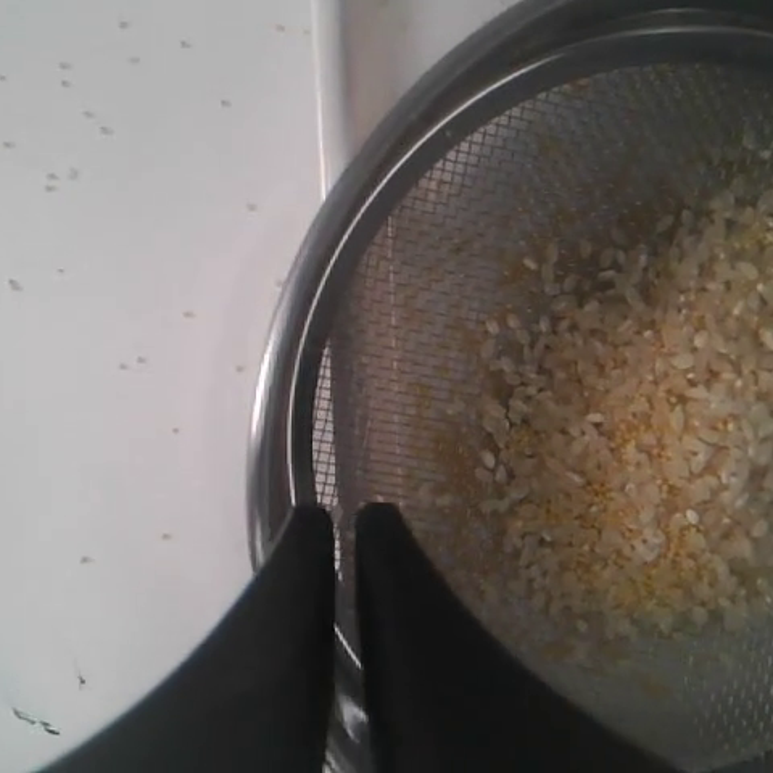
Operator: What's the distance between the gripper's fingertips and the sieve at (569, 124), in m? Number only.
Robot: 0.127
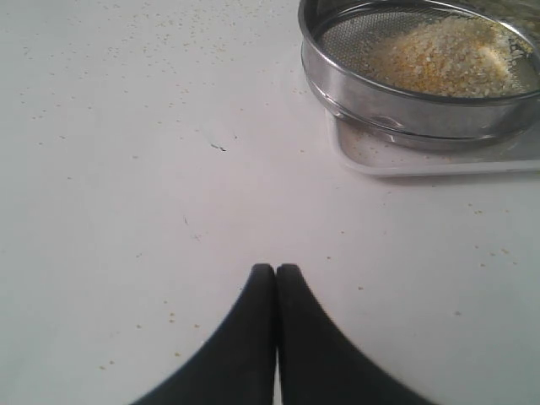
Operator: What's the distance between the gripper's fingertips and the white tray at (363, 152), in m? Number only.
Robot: 0.207
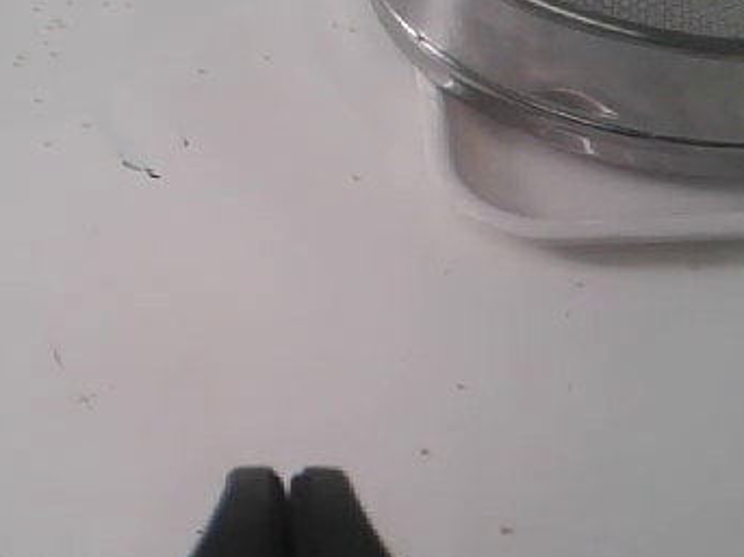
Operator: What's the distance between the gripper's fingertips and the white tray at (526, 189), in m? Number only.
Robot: 0.206
